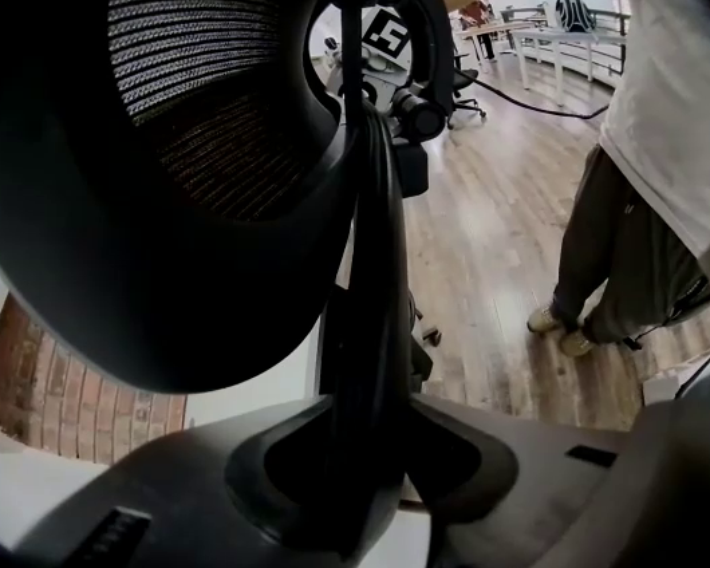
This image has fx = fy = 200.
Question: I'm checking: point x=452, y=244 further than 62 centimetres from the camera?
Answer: yes

